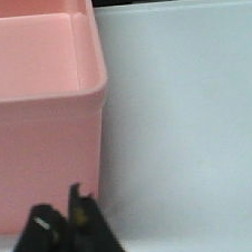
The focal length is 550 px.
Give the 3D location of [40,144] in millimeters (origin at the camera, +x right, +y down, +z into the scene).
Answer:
(-43, 10, 278)

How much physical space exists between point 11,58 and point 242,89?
20.0 cm

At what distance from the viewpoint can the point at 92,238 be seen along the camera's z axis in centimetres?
9.6

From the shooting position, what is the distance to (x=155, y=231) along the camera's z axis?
1.082ft

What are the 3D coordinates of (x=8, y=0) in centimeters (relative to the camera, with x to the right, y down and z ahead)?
(-11.9, -12.7, 54.2)

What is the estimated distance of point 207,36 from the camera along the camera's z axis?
1.717 feet

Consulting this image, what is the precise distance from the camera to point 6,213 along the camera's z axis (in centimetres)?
30.9

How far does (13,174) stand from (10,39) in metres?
0.255

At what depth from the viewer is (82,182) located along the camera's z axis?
30.2 centimetres

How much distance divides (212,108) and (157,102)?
0.041 metres

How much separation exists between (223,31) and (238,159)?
0.602 ft

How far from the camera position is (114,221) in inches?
13.21

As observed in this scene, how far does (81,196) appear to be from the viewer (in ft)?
0.968

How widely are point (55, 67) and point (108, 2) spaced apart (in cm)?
15.5

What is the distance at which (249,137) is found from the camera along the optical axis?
1.314 ft

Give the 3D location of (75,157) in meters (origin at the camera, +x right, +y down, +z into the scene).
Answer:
(-0.027, 0.017, 0.288)

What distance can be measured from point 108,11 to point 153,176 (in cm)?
25.7

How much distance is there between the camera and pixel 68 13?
0.557m
